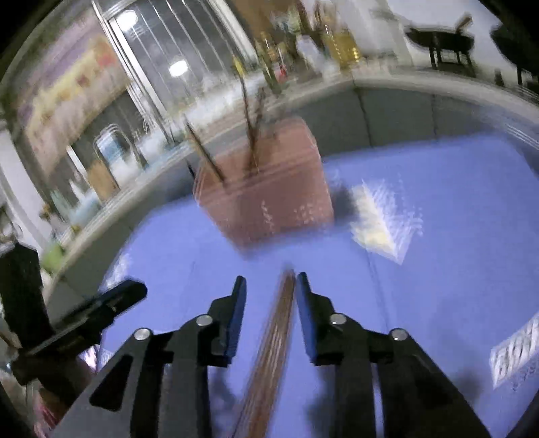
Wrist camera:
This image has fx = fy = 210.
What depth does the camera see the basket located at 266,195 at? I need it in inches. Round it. It's roughly 10 in from the lens.
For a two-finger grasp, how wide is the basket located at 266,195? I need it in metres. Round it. About 0.16 m across.
